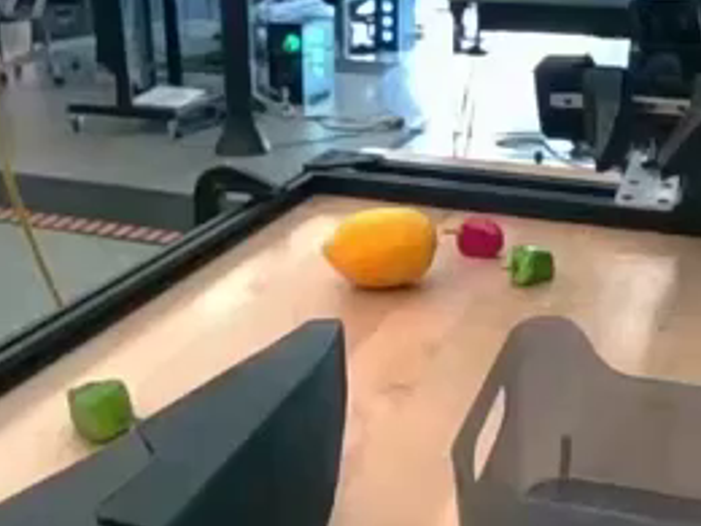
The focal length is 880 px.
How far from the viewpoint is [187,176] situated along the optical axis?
3.854m

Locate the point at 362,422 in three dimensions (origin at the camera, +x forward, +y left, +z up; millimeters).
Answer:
(466, -8, -83)

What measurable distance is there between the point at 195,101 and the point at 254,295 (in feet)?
13.477

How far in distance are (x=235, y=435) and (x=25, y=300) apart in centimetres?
279.8

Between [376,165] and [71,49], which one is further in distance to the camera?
[71,49]

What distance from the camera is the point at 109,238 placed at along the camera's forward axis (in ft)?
10.371

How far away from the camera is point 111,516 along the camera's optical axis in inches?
2.50

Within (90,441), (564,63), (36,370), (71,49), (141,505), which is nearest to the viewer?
(141,505)

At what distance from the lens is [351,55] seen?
224.01 inches

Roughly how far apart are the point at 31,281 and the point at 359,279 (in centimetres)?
243.2

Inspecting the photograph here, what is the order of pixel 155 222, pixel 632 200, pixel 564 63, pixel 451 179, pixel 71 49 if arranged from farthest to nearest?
1. pixel 71 49
2. pixel 155 222
3. pixel 451 179
4. pixel 632 200
5. pixel 564 63

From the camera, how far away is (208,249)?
2.241 ft

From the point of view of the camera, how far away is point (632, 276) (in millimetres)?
634

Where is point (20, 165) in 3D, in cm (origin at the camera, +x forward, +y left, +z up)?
(406.1, 143.7, 43.5)

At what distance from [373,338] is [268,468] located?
1.559 ft

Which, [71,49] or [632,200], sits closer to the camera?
[632,200]

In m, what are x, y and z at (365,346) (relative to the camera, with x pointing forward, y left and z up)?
(0.545, -0.011, -0.051)

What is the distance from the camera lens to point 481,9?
135.6cm

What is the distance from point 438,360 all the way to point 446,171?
0.361m

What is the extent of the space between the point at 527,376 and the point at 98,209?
3258 millimetres

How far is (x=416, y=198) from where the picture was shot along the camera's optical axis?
2.632 ft

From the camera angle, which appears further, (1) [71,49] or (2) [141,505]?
(1) [71,49]

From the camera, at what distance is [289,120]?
15.267 feet
